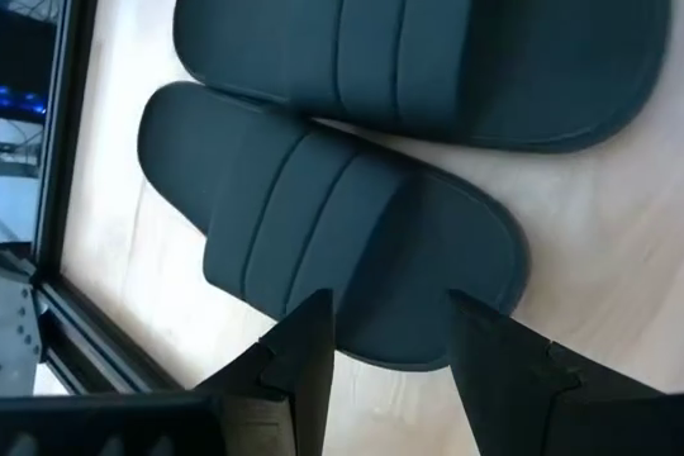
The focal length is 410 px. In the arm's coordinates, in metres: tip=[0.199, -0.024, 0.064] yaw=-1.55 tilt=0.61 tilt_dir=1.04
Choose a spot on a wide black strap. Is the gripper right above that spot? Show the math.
Wide black strap: pixel (374, 50)
Going straight down, the gripper lands at: (458, 274)
Error right in the image ≈ -0.019 m
Error up in the image ≈ 0.080 m
Image right, in the arm's axes = (cos(yaw), sin(yaw)) = (cos(-1.55), sin(-1.55)) = (0.021, -1.000)
Image up, in the arm's axes = (-sin(yaw), cos(yaw)) = (1.000, 0.021)
Move = error right * image right + error up * image up = -0.019 * (0.021, -1.000) + 0.080 * (1.000, 0.021) = (0.080, 0.021) m
New position = tip + move = (0.199, -0.024) + (0.080, 0.021) = (0.279, -0.003) m
Distance to move = sqrt(0.080^2 + 0.021^2) = 0.083 m
Lined up (within 0.02 m)? 0.083 >= 0.02, so no
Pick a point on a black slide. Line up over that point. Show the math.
Black slide: pixel (323, 213)
Going straight down, the gripper lands at: (458, 274)
Error right in the image ≈ -0.045 m
Error up in the image ≈ 0.025 m
Image right, in the arm's axes = (cos(yaw), sin(yaw)) = (cos(-1.55), sin(-1.55)) = (0.021, -1.000)
Image up, in the arm's axes = (-sin(yaw), cos(yaw)) = (1.000, 0.021)
Move = error right * image right + error up * image up = -0.045 * (0.021, -1.000) + 0.025 * (1.000, 0.021) = (0.024, 0.046) m
New position = tip + move = (0.199, -0.024) + (0.024, 0.046) = (0.223, 0.022) m
Distance to move = sqrt(0.024^2 + 0.046^2) = 0.052 m
Lined up already (within 0.02 m)? 0.052 >= 0.02, so no
